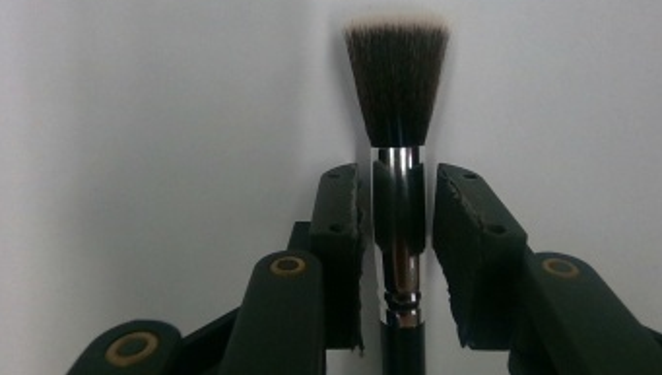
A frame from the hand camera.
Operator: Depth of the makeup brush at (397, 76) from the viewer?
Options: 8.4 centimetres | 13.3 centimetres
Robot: 8.4 centimetres
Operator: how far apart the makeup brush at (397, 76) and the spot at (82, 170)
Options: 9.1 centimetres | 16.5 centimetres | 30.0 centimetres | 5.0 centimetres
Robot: 9.1 centimetres
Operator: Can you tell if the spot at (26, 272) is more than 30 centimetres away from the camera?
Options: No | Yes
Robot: No
